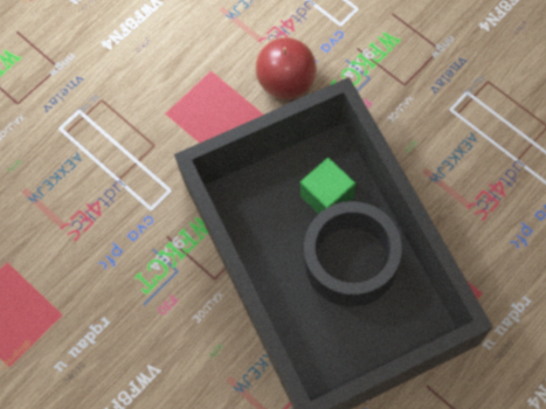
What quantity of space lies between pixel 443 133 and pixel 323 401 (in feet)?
1.136

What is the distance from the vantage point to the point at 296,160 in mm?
996

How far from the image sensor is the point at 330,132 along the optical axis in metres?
1.006

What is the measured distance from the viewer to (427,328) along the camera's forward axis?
918 mm

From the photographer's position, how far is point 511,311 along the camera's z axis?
3.031 feet

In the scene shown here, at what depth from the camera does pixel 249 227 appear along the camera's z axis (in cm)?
96.9

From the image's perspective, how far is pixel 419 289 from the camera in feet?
3.066

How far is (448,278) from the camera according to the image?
868 mm

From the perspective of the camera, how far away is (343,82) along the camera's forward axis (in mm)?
947

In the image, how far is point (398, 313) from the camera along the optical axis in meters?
0.926

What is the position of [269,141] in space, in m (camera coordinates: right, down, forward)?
(-0.004, -0.066, 0.968)

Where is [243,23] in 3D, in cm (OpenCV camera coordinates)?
(-3.4, -21.0, 106.7)

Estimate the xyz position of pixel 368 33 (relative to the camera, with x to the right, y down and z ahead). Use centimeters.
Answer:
(11.1, -19.8, 105.5)

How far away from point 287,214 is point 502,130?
25.9 centimetres
